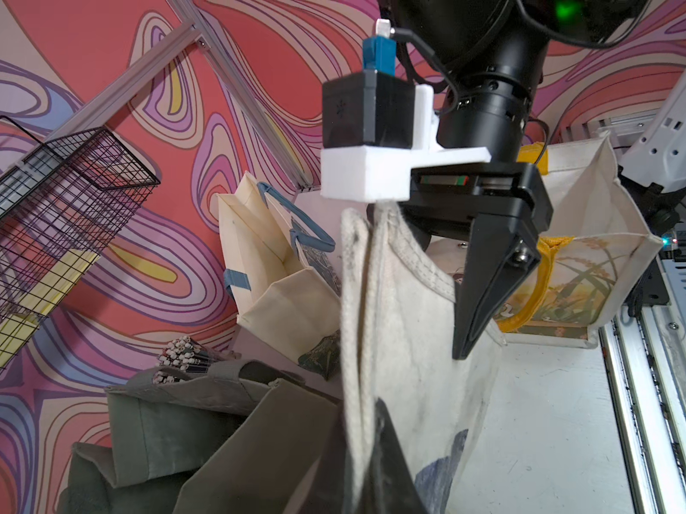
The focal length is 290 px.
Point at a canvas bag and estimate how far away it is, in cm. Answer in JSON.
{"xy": [599, 264], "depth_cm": 29.7}
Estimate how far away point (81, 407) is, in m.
0.470
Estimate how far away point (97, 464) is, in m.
0.296
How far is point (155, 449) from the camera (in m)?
0.311
